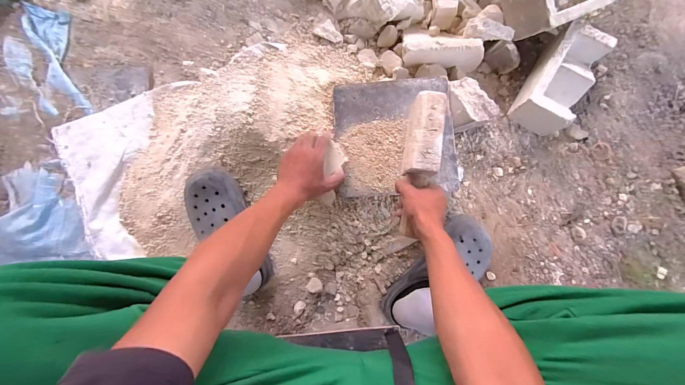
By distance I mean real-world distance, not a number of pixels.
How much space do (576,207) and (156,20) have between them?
3.608 feet

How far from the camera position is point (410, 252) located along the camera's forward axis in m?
0.67

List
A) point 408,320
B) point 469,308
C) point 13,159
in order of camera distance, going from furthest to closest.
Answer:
point 13,159 > point 408,320 > point 469,308

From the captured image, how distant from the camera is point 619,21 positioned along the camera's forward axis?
694 millimetres

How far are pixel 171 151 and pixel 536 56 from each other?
33.68 inches

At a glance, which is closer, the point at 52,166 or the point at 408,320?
the point at 408,320

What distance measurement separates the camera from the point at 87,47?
31.07 inches

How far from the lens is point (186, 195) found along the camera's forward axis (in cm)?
59.7

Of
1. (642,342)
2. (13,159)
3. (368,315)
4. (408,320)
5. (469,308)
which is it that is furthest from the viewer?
(13,159)

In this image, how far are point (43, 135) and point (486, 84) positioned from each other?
105.2cm

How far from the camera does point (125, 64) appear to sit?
2.512ft

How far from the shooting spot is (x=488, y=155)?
27.60 inches

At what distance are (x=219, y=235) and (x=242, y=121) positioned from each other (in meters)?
0.34

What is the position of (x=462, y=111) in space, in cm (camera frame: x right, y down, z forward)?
(24.8, -16.7, 63.4)

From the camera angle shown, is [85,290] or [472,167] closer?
[85,290]

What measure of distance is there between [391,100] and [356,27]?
230 millimetres

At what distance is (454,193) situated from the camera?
2.238 feet

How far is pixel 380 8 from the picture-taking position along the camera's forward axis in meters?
0.67

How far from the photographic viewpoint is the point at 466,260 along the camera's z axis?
1.993 ft

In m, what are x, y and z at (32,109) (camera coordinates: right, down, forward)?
(-0.745, -0.199, 0.738)

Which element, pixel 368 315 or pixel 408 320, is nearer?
pixel 408 320

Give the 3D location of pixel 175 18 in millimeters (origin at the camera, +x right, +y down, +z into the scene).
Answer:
(-428, -445, 784)

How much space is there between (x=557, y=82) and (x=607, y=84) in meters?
0.17
